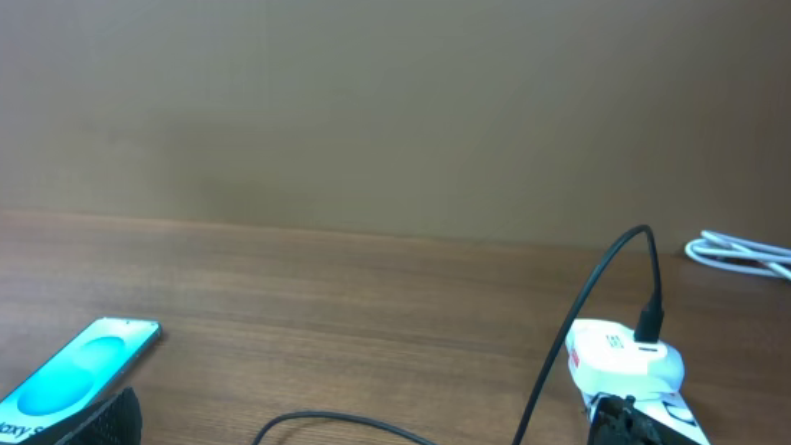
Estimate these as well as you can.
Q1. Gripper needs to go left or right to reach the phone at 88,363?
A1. left

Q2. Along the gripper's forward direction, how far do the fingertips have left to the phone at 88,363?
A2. 23cm

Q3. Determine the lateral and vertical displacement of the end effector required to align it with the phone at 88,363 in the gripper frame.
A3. 23cm to the left, 17cm down

